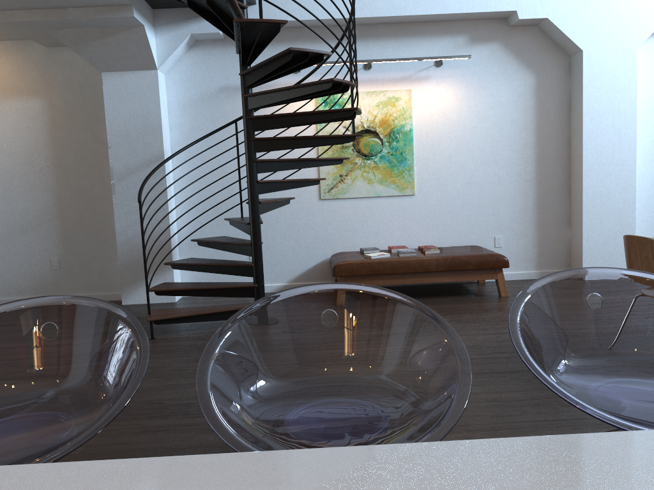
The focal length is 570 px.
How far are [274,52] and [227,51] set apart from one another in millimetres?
523

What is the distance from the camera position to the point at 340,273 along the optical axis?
5729mm

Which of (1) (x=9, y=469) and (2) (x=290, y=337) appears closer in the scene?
(1) (x=9, y=469)

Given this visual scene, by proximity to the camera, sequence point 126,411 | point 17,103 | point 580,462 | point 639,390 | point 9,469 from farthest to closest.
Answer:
point 17,103 → point 126,411 → point 639,390 → point 9,469 → point 580,462

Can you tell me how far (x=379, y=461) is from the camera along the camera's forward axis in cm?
79

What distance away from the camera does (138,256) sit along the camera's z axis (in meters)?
6.29

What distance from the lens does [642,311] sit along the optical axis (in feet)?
4.34

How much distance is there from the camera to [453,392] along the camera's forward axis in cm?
104

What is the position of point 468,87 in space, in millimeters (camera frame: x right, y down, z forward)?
(1612, -1794, 6455)

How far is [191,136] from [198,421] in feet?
13.5

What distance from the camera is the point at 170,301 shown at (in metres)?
6.35

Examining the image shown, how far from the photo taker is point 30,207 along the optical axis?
21.3ft

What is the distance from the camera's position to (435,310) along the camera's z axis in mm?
5360

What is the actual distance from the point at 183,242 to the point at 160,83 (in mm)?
1792

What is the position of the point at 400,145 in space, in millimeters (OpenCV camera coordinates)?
(839, -1140, 6500)

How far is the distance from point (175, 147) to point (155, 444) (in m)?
4.30

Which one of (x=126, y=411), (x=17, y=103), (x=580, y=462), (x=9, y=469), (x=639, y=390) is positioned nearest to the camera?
(x=580, y=462)

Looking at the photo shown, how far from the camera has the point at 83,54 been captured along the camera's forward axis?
5.88 m

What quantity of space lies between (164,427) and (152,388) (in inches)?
26.1

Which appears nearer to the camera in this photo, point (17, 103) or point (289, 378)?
point (289, 378)

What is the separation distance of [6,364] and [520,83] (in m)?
6.32

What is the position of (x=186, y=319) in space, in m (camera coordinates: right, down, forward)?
(-1.22, 0.65, 4.91)

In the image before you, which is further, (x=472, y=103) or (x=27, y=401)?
(x=472, y=103)
